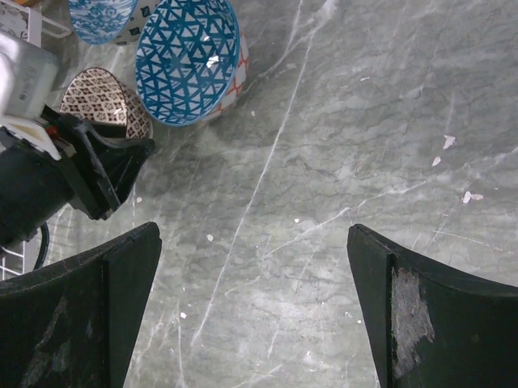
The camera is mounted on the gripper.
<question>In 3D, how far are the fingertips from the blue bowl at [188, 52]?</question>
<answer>My estimate: 23.6 cm.</answer>
